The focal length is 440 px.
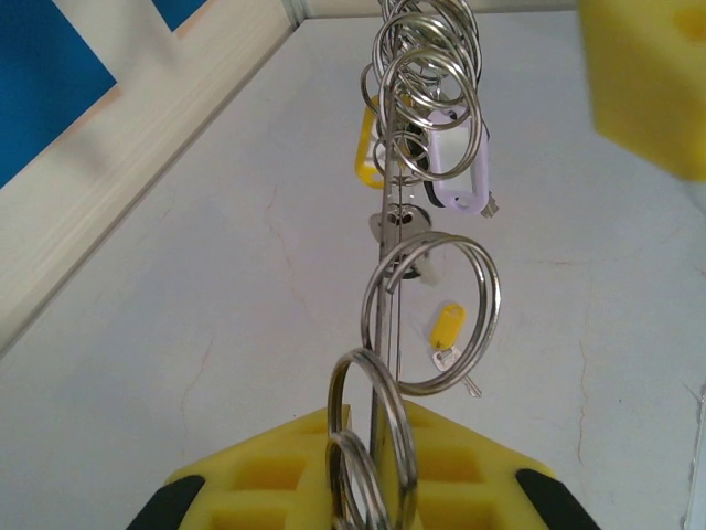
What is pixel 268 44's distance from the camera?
0.84 meters

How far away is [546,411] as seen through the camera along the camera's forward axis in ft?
1.10

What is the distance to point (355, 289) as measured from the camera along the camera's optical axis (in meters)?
0.45

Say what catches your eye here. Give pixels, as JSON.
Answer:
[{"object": "pale lilac tag", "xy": [478, 194]}, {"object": "keyring", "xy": [383, 276]}, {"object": "yellow tag", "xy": [364, 155]}]

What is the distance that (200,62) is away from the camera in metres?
0.73

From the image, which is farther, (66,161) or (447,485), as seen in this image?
(66,161)

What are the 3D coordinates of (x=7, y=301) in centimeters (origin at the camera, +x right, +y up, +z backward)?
(-46.4, -5.0, -57.5)

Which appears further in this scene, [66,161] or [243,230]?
[66,161]

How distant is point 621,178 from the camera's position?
0.43 m

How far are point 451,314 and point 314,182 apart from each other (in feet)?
0.87

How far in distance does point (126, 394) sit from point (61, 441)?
3.15 inches

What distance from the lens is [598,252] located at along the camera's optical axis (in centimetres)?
39.6

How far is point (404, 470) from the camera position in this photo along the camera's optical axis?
0.203 ft

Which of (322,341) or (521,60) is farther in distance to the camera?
(521,60)

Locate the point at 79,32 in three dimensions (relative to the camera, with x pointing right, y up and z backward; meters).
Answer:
(-0.363, 0.307, -0.570)

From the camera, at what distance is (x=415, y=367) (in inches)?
15.21

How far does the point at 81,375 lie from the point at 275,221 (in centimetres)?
28.8

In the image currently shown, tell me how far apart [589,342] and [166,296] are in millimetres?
459
